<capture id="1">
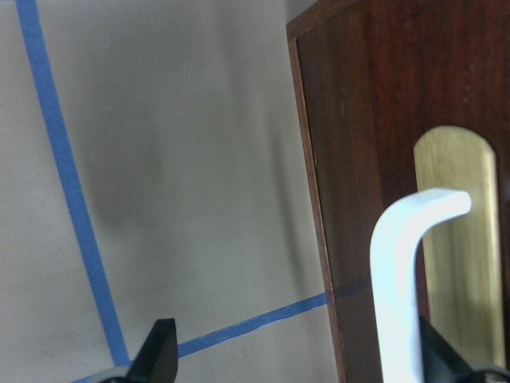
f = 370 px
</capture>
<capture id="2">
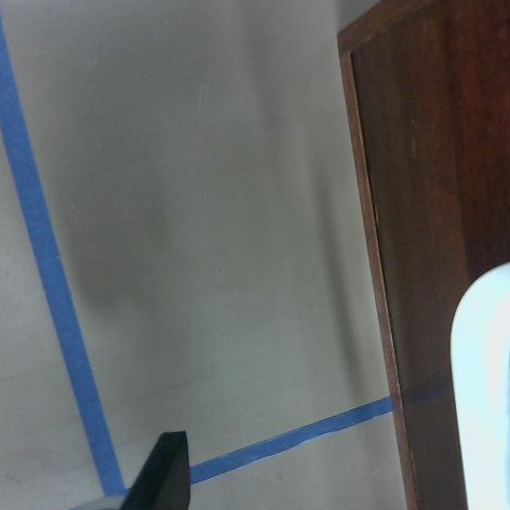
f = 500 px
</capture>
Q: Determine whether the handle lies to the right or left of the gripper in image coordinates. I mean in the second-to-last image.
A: Right
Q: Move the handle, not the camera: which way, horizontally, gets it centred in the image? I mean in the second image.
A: Left
